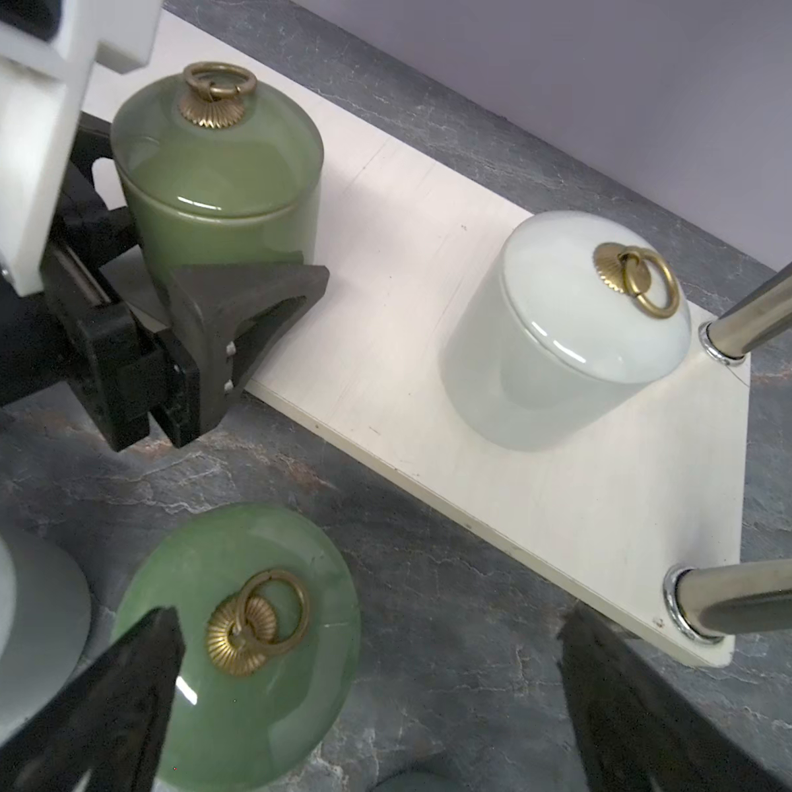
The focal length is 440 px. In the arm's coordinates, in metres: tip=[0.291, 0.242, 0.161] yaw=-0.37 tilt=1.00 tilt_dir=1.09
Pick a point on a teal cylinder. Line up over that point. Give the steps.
Teal cylinder: at (245, 724)
Where the gripper would land: (336, 647)
Error right in the picture ≈ -0.027 m
Error up in the picture ≈ -0.019 m
Picture right, in the arm's axes = (cos(yaw), sin(yaw)) = (cos(-0.37), sin(-0.37)) = (0.932, -0.362)
Picture up, in the arm's axes = (-sin(yaw), cos(yaw)) = (0.362, 0.932)
Move = error right × picture right + error up × picture up = -0.027 × (0.932, -0.362) + (-0.019) × (0.362, 0.932) = (-0.032, -0.008) m
Target = tip + move = (0.291, 0.242) + (-0.032, -0.008) = (0.259, 0.234) m
Length of the move = √((-0.032)² + (-0.008)²) = 0.033 m
Lined up before the move (within 0.02 m)? 0.033 ≥ 0.02, so no
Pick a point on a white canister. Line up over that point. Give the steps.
White canister: at (575, 325)
Where the gripper would land: (336, 647)
Error right in the picture ≈ 0.071 m
Error up in the picture ≈ 0.088 m
Picture right, in the arm's axes = (cos(yaw), sin(yaw)) = (cos(-0.37), sin(-0.37)) = (0.932, -0.362)
Picture up, in the arm's axes = (-sin(yaw), cos(yaw)) = (0.362, 0.932)
Move = error right × picture right + error up × picture up = 0.071 × (0.932, -0.362) + 0.088 × (0.362, 0.932) = (0.098, 0.056) m
Target = tip + move = (0.291, 0.242) + (0.098, 0.056) = (0.389, 0.298) m
Length of the move = √(0.098² + 0.056²) = 0.113 m
Lined up before the move (within 0.02 m)? 0.113 ≥ 0.02, so no
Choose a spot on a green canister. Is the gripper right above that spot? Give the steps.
Green canister: at (214, 144)
Where the gripper would land: (336, 647)
Error right in the picture ≈ -0.052 m
Error up in the picture ≈ 0.127 m
Picture right, in the arm's axes = (cos(yaw), sin(yaw)) = (cos(-0.37), sin(-0.37)) = (0.932, -0.362)
Picture up, in the arm's axes = (-sin(yaw), cos(yaw)) = (0.362, 0.932)
Move = error right × picture right + error up × picture up = -0.052 × (0.932, -0.362) + 0.127 × (0.362, 0.932) = (-0.002, 0.137) m
Target = tip + move = (0.291, 0.242) + (-0.002, 0.137) = (0.289, 0.379) m
Length of the move = √((-0.002)² + 0.137²) = 0.137 m
Lined up (within 0.02 m)? 0.137 ≥ 0.02, so no
